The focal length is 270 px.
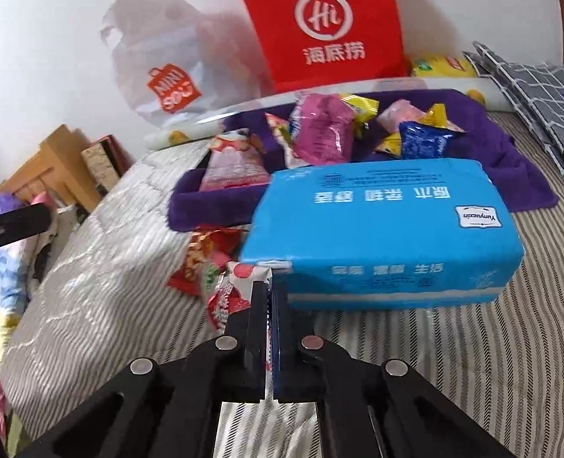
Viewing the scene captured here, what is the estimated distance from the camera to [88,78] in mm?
530

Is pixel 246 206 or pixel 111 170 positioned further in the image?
pixel 111 170

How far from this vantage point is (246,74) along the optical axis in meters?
0.417

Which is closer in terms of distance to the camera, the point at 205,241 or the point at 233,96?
the point at 205,241

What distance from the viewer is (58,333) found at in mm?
202

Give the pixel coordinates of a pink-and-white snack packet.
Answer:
[226, 295]

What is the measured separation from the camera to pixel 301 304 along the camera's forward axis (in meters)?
0.164

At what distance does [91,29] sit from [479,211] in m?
0.825

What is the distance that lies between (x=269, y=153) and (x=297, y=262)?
209 mm

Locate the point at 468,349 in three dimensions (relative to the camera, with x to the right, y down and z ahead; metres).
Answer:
(0.110, 0.071, 0.118)

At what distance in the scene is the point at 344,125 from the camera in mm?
248

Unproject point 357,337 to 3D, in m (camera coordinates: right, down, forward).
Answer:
(0.045, 0.065, 0.148)

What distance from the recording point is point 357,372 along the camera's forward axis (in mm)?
69

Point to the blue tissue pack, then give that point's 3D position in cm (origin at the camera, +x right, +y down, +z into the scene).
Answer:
(386, 224), at (5.3, -0.2, 13.0)

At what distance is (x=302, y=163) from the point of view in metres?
0.286

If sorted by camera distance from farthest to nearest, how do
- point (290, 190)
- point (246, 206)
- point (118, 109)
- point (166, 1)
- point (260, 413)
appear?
point (118, 109)
point (166, 1)
point (246, 206)
point (290, 190)
point (260, 413)

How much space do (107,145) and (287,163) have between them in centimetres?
70.4

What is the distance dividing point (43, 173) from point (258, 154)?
3.555ft

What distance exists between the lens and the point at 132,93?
0.421m
